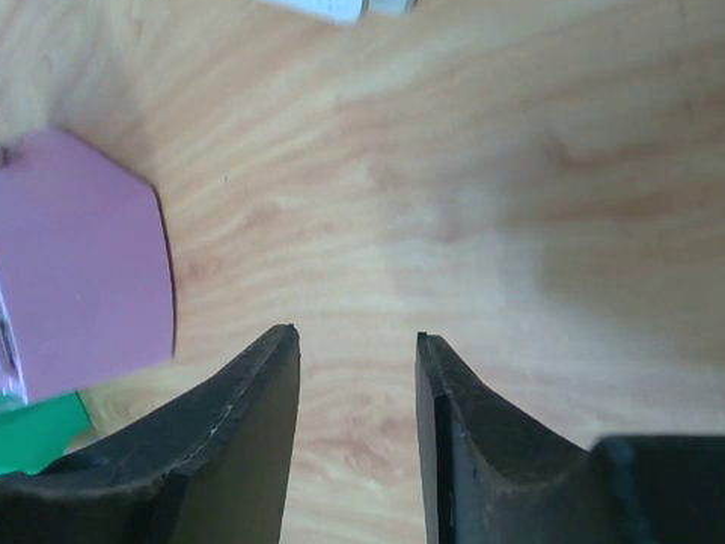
quick check: the spot at pixel [27, 315] or the spot at pixel [406, 398] closer to cam?
Answer:
spot at pixel [406, 398]
quick check: the spot at pixel [211, 452] or the spot at pixel [550, 225] closer to cam?
Answer:
spot at pixel [211, 452]
quick check: the spot at pixel [568, 439] or the spot at pixel [540, 106] closer to cam?
Answer:
spot at pixel [540, 106]
What's the camera depth reading for the spot at pixel [669, 350] (cm)? No need to be exact. Digits only.
Answer:
13
